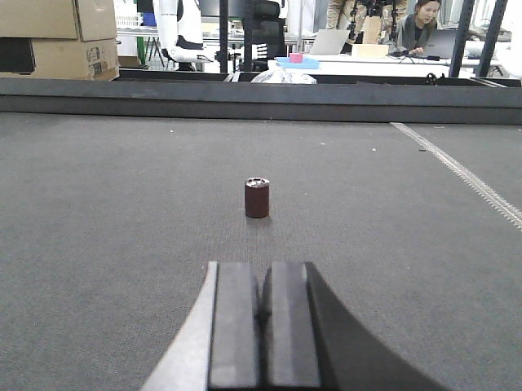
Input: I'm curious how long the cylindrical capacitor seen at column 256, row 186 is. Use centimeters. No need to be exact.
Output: That's around 5 centimeters.
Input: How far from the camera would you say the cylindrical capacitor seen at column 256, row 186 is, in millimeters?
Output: It's roughly 480 millimeters from the lens.
